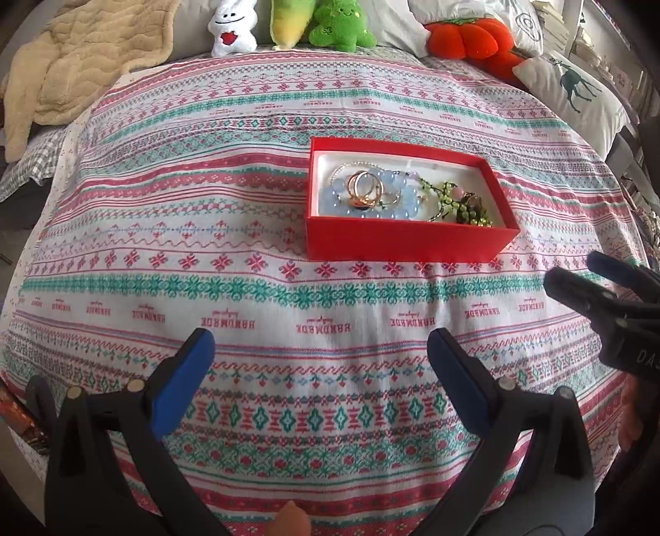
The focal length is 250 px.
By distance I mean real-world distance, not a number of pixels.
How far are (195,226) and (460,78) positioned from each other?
1.783 ft

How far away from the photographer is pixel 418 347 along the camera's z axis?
0.572ft

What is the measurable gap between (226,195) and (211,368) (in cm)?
15.2

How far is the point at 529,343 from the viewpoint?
16.8cm

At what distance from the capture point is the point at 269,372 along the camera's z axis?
160mm

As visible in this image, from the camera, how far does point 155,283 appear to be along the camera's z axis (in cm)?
17.1

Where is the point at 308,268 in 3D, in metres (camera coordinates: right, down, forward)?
(-0.009, 0.006, 0.208)

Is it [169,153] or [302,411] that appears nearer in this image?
[302,411]

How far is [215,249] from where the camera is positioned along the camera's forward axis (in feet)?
0.647

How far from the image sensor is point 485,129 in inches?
12.68

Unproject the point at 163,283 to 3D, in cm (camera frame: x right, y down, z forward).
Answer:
(-12.2, 1.8, 17.2)

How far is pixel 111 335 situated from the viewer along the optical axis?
15.8 centimetres

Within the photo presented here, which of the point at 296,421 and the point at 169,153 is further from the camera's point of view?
the point at 169,153

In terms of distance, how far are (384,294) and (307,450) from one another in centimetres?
13.0

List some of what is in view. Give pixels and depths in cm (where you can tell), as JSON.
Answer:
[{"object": "patterned bedspread", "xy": [206, 248], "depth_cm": 19.6}, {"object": "red box", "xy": [408, 244], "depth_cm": 18.8}, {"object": "blue bead bracelet", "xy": [396, 206]}]

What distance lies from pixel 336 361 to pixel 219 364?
0.273 ft

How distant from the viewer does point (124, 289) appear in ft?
0.552

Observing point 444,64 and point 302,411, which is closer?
point 302,411
